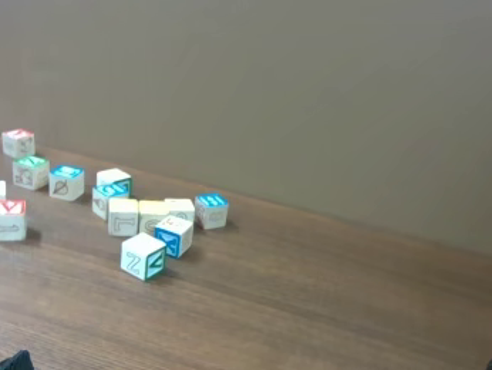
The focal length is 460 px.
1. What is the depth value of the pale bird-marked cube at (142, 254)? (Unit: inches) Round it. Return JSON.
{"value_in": 17}
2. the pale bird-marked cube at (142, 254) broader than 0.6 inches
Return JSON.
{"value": true}
